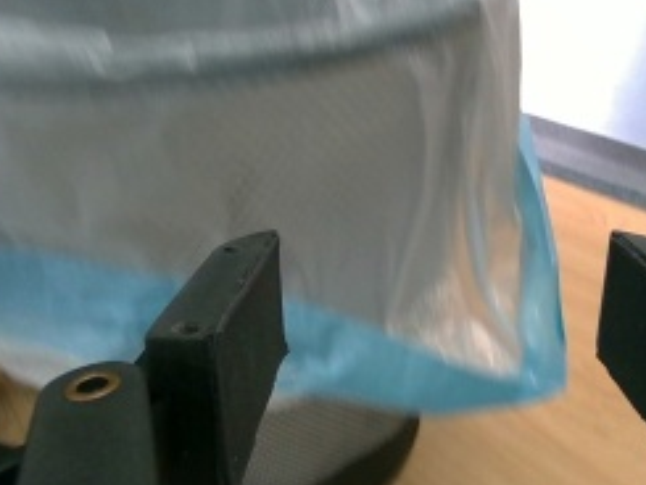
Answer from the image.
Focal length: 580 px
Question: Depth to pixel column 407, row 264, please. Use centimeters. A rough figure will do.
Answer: 18 centimeters.

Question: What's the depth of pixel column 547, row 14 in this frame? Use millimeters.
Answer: Roughly 1646 millimeters.

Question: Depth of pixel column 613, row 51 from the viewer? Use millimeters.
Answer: It's roughly 1573 millimeters from the lens.

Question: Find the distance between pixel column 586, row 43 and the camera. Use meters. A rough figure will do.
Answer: Its depth is about 1.61 meters.

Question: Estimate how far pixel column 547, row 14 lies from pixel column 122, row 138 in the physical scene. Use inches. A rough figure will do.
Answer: It's about 71 inches.

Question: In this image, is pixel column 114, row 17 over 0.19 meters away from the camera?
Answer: Yes.

